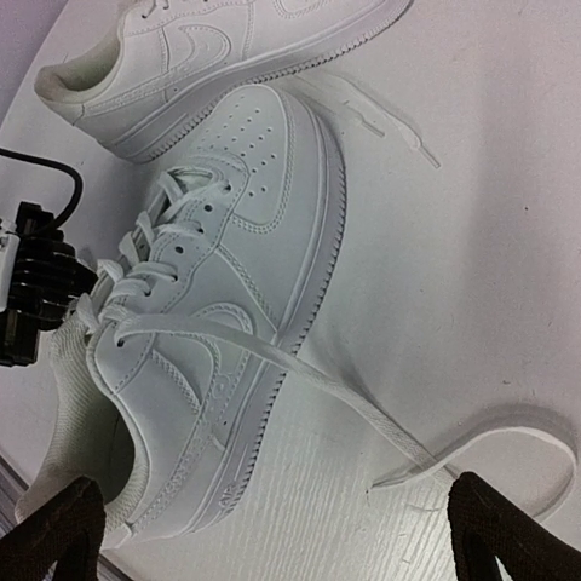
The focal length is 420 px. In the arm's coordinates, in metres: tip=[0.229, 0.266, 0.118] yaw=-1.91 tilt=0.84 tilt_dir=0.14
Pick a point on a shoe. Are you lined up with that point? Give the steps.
Shoe: at (138, 91)
Where the gripper would land if lowered straight down: (391, 445)
Offset right in the image ≈ -0.137 m
Offset up in the image ≈ 0.228 m
Image right, in the arm's axes = (cos(yaw), sin(yaw)) = (cos(-1.91), sin(-1.91)) = (-0.333, -0.943)
Image up, in the arm's axes = (-sin(yaw), cos(yaw)) = (0.943, -0.333)
Move = offset right · image right + offset up · image up = -0.137 · (-0.333, -0.943) + 0.228 · (0.943, -0.333) = (0.261, 0.053) m
Goal = tip + move = (0.229, 0.266) + (0.261, 0.053) = (0.490, 0.319) m
Length of the move = √(0.261² + 0.053²) = 0.266 m
Lined up (within 0.02 m)? 0.266 ≥ 0.02, so no
